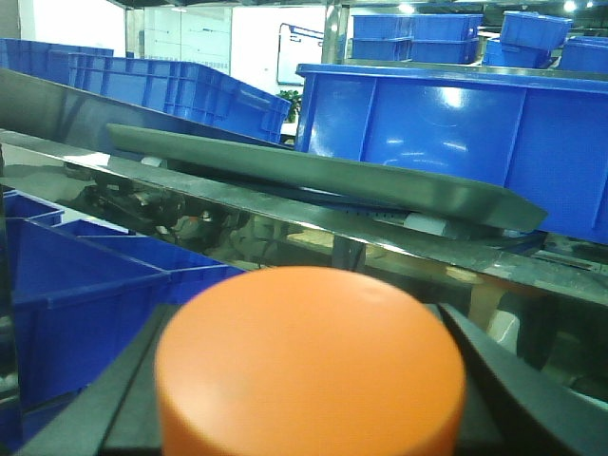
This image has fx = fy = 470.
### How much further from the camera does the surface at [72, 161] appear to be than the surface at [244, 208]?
81 mm

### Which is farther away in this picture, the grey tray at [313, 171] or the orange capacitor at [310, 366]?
the grey tray

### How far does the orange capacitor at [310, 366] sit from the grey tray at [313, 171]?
242 mm

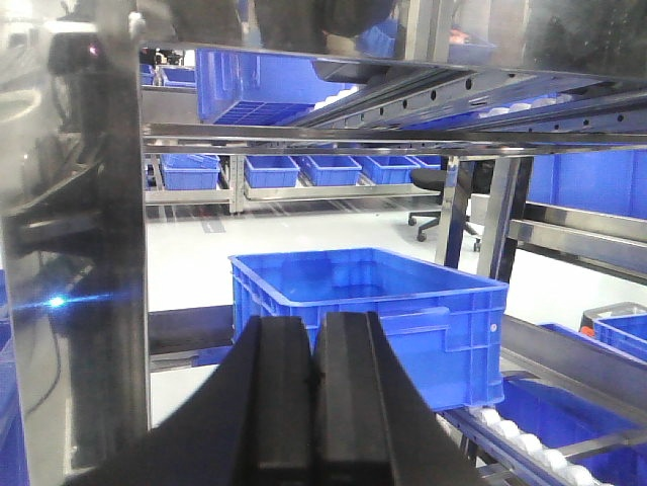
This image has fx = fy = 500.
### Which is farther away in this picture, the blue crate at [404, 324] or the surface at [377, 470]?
the blue crate at [404, 324]

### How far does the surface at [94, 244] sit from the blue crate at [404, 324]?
530 mm

